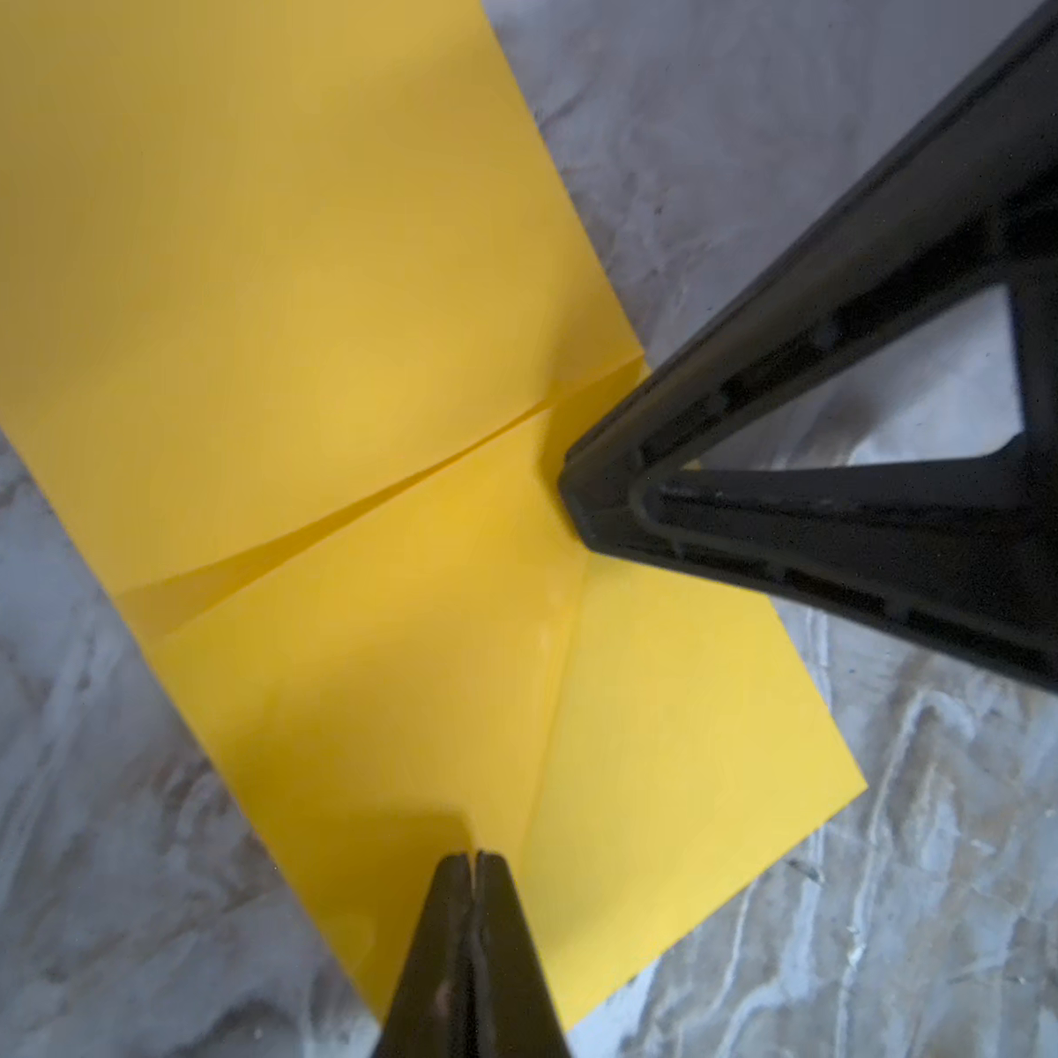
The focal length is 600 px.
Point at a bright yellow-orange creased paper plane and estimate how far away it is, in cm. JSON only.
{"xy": [227, 226], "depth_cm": 9.6}
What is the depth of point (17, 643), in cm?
9.3
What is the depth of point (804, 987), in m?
0.118
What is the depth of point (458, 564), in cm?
10.2
